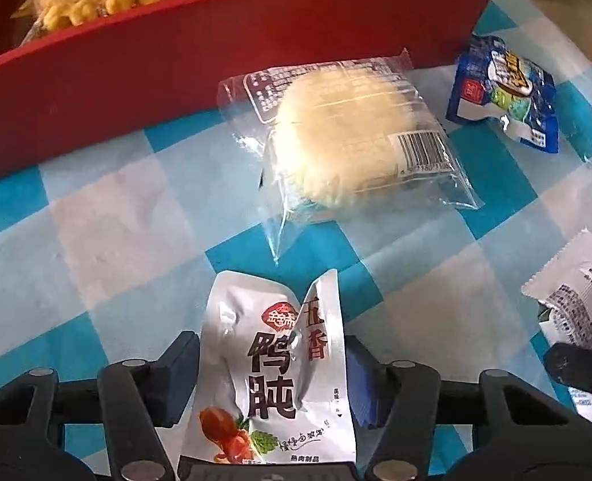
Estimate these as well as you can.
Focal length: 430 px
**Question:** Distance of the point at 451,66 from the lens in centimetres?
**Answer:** approx. 22.9 cm

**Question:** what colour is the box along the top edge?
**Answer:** dark red

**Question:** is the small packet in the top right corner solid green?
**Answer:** no, it's mostly blue

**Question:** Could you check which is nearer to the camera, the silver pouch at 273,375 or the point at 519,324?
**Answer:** the silver pouch at 273,375

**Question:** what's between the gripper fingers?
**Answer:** a snack pouch with Chinese writing

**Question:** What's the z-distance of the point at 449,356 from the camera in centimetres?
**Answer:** approx. 16.9 cm

